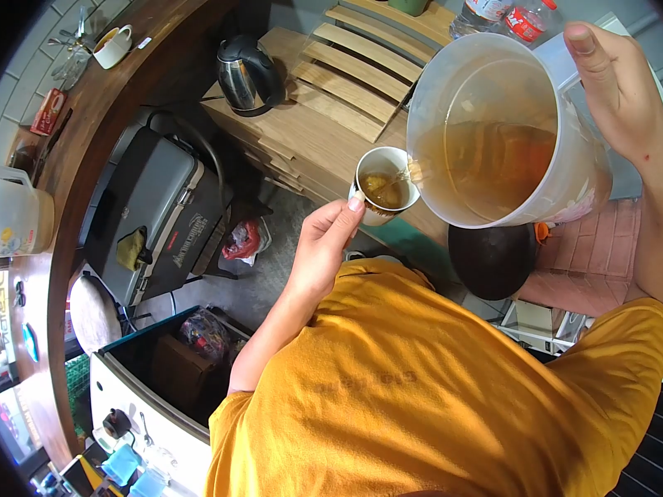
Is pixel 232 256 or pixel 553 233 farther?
pixel 232 256

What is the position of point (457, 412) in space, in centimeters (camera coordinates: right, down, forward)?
(9.0, 11.9, 14.0)

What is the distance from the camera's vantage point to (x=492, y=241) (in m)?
0.636

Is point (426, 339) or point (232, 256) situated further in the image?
point (232, 256)

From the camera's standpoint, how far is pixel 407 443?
0.421 ft

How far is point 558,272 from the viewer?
52.7 cm

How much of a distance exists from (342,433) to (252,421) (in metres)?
0.092

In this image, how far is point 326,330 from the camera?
0.905 feet

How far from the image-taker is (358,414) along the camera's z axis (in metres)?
0.160

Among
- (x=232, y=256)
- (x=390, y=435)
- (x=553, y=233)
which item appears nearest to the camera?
(x=390, y=435)

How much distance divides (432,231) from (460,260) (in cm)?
11.1

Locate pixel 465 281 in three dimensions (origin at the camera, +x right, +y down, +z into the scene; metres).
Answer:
(0.363, 0.090, 0.622)

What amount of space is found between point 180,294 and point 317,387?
1.620 metres

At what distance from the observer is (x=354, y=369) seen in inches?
8.03

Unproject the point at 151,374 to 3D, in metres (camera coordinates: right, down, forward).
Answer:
(-0.813, 0.542, 0.816)

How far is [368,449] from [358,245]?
134.8cm

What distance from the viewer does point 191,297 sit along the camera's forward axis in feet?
4.715

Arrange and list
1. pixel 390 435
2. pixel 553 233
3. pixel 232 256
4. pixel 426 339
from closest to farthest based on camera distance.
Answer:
pixel 390 435
pixel 426 339
pixel 553 233
pixel 232 256

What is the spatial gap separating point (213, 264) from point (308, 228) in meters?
0.890

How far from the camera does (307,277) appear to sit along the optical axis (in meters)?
0.262

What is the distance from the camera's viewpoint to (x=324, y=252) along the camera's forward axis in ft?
0.811

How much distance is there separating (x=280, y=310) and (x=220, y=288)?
49.12 inches
